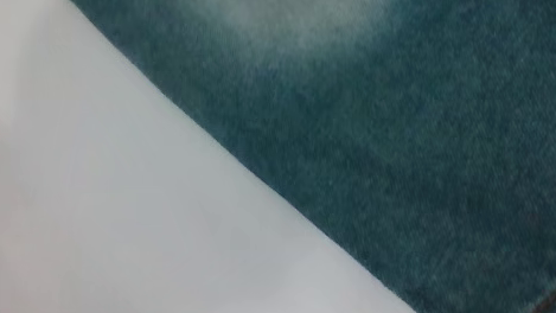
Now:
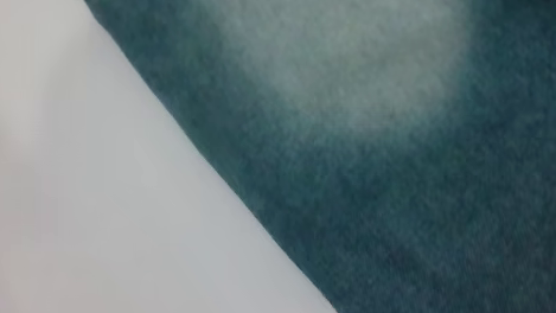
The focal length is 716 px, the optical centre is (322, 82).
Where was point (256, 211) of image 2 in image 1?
[221, 139]
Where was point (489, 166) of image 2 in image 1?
[430, 58]
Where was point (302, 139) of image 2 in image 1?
[258, 65]
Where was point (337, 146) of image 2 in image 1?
[290, 66]
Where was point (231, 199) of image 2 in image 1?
[198, 134]
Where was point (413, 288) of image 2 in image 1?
[370, 181]
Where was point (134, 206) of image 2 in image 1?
[110, 157]
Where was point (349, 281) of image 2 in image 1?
[311, 186]
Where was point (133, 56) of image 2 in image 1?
[95, 18]
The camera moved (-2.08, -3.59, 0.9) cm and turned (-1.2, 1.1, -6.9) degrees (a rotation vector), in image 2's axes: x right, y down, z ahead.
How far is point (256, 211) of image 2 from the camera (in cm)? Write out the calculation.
Match in image 1: (221, 139)
Lens distortion: small
Corrected for the turn = (221, 139) rotated by (1.2, -1.1, 6.9) degrees = (202, 111)
Shift in y = 111 − 211 = -100 px
Pixels from centre = 111 − 82 = 29 px
Depth = (focal length × move down − pixels from centre × move ahead) / shift = (716 × (-3.59) − 29 × 0.9) / (-100) = (-2570.44 − 26.1) / (-100) = -2596.54 / (-100) = 26.0 cm
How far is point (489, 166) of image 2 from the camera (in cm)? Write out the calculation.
Match in image 1: (430, 58)
Lens distortion: small
Corrected for the turn = (430, 58) rotated by (1.2, -1.1, 6.9) degrees = (419, 55)
Shift in y = 55 − 166 = -111 px
Pixels from centre = 55 − 82 = -27 px
Depth = (focal length × move down − pixels from centre × move ahead) / shift = (716 × (-3.59) − (-27) × 0.9) / (-111) = (-2570.44 − (-24.3)) / (-111) = -2546.14 / (-111) = 22.9 cm
